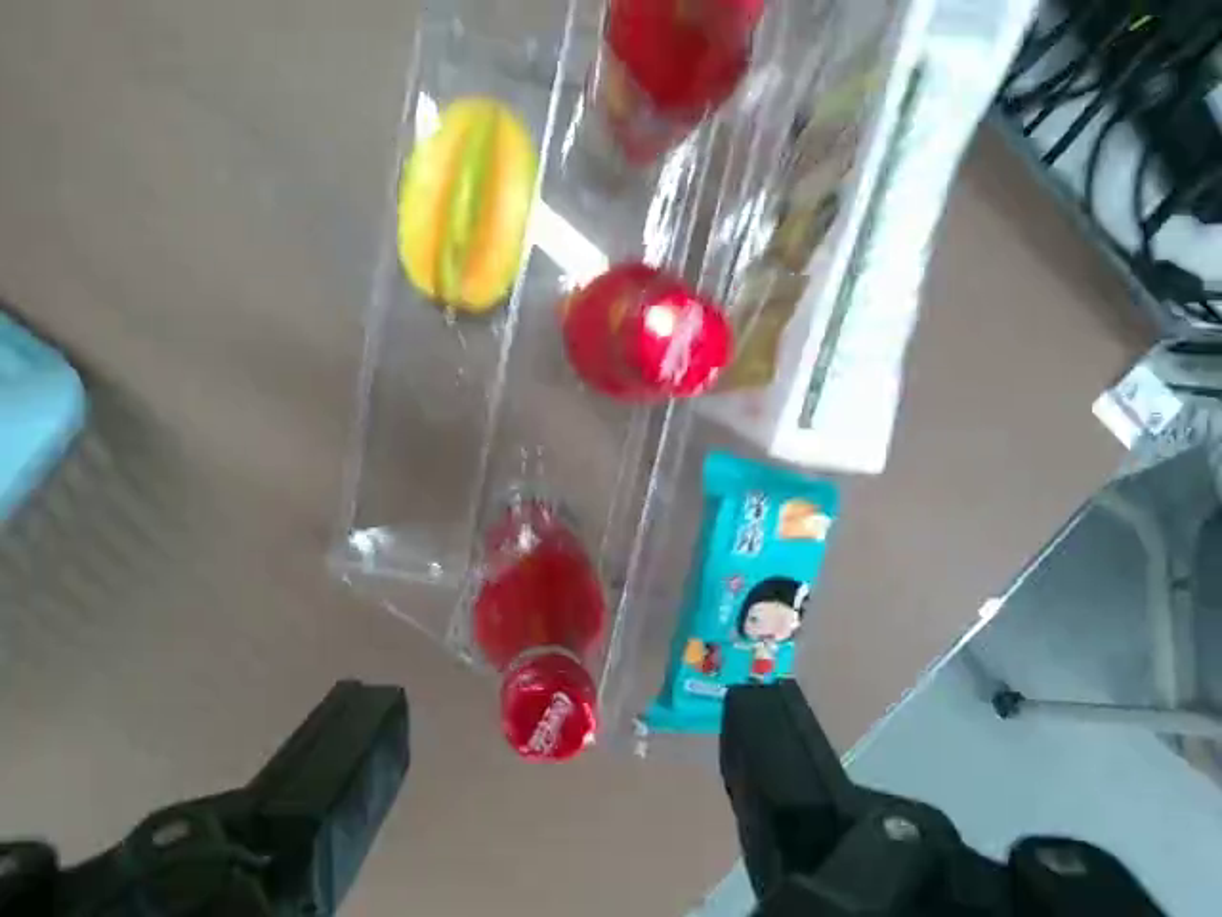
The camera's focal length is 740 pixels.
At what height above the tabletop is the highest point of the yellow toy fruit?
It reaches 6.6 cm.
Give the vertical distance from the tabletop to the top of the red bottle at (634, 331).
It reaches 25.8 cm.
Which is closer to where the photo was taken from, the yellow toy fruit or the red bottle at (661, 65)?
Should be the red bottle.
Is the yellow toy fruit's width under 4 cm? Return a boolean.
false
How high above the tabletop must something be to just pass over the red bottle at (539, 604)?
It reaches 26.3 cm.
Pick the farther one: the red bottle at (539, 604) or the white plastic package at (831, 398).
The farther one is the red bottle.
